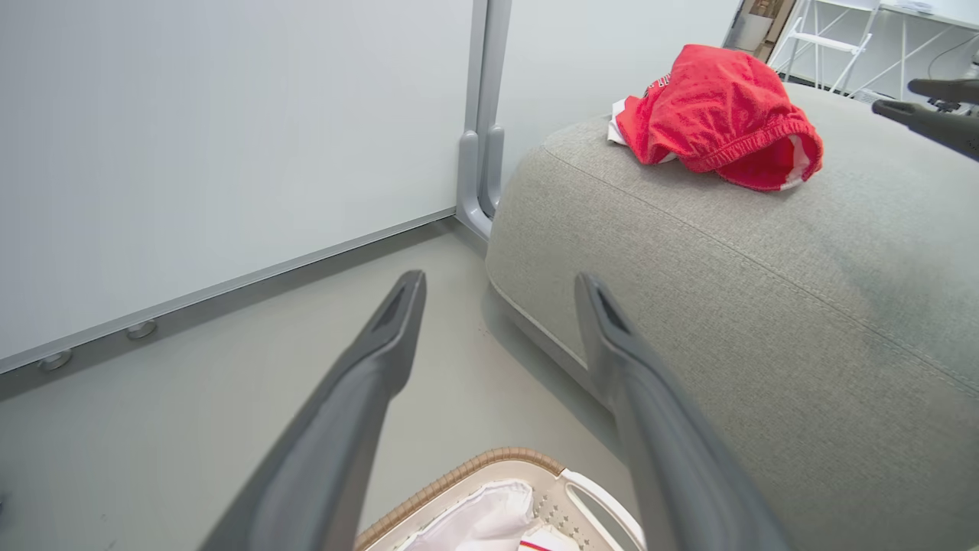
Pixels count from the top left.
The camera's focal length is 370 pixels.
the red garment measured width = 5 inches.
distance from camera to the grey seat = 12 inches.
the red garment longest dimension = 7 inches.
